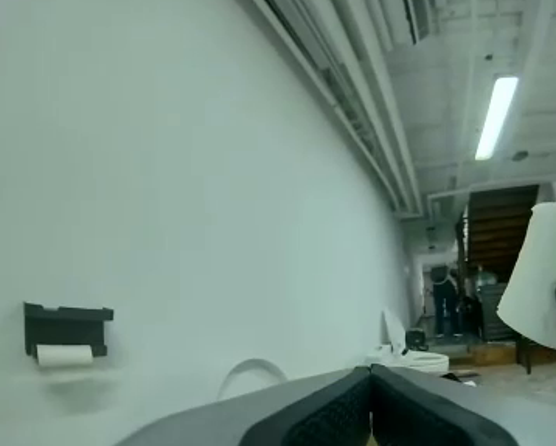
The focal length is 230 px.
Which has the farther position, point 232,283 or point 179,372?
point 232,283

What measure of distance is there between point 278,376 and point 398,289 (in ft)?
11.029

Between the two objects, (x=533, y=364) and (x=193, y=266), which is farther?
(x=533, y=364)

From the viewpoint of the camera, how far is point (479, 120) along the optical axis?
1804 millimetres

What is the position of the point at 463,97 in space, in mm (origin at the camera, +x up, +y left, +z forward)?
(1291, -1637, 1652)

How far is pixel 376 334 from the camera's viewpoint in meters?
2.027

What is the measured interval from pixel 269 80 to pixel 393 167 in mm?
1756

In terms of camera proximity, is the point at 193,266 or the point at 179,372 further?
the point at 193,266

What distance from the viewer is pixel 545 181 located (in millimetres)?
2063

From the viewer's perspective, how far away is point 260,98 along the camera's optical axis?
3.700 ft

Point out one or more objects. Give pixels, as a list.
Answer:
- holder (67, 320)

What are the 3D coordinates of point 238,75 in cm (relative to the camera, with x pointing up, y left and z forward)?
(64.3, 20.4, 100.8)

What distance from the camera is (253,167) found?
1027mm

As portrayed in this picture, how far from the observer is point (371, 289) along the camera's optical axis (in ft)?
7.032

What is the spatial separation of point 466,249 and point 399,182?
6.998ft

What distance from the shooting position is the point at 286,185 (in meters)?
1.219

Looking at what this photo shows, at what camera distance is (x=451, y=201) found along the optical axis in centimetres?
328.9

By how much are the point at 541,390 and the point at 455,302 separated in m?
2.138
